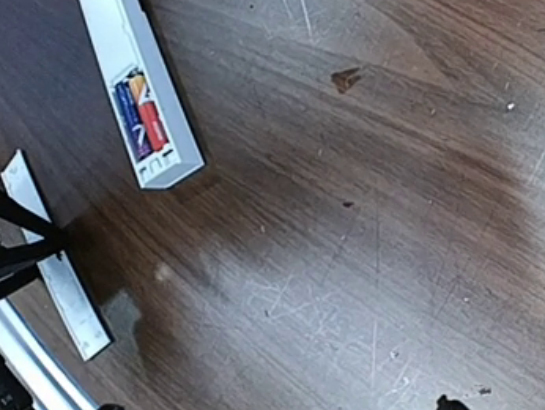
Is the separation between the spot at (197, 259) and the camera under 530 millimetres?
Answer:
yes
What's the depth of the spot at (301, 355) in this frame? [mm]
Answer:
251
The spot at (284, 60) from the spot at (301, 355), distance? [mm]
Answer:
142
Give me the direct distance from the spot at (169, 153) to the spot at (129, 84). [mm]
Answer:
46
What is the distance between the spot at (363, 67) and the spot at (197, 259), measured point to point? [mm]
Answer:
129
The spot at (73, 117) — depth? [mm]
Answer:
322
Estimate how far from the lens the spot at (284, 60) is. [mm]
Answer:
251
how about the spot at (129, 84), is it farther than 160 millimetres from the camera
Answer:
yes
